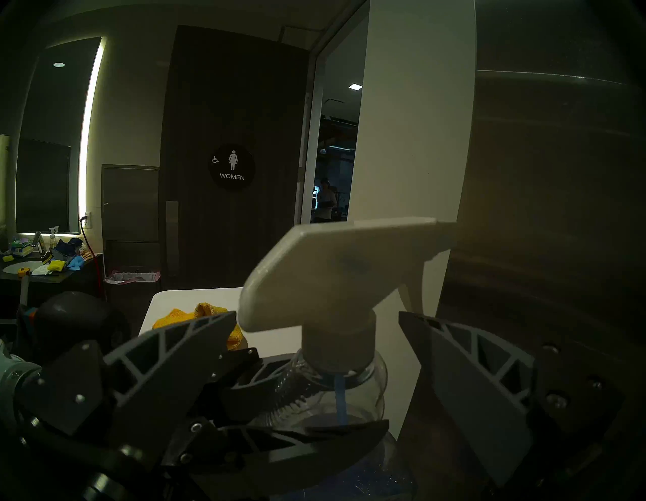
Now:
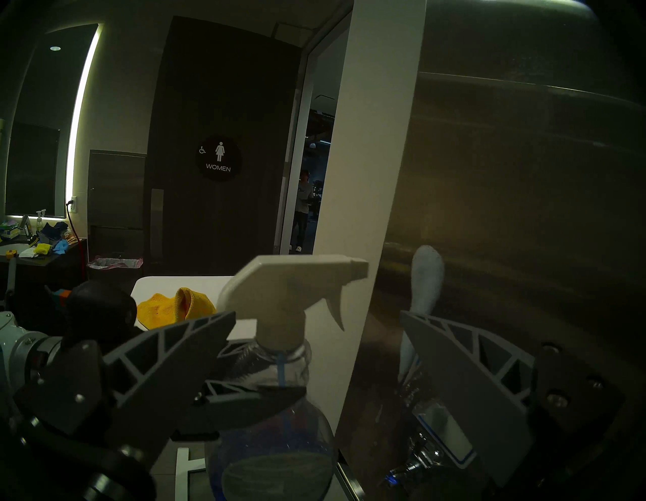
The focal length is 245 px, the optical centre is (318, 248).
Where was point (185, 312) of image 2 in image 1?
hidden
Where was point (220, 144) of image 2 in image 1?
[233, 152]
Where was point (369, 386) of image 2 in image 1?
[435, 417]
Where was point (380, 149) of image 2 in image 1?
[422, 136]
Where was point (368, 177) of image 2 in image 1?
[409, 169]
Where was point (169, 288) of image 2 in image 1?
[188, 303]
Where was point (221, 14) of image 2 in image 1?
[226, 21]
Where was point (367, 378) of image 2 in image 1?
[431, 408]
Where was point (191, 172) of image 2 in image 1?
[205, 182]
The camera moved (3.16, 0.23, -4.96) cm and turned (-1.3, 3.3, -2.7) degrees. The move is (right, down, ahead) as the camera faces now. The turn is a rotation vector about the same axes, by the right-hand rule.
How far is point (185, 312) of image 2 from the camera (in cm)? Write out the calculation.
Match in image 1: hidden, so can't triangulate
Estimated depth ≈ 56.8 cm
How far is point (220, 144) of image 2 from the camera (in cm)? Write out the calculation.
Match in image 1: (233, 152)
Lens distortion: small
Corrected for the turn = (233, 152) rotated by (1.3, -3.3, 2.7) degrees = (221, 139)
Parallax in y = 139 - 144 = -5 px, too small to triangulate
Estimated depth ≈ 156.7 cm
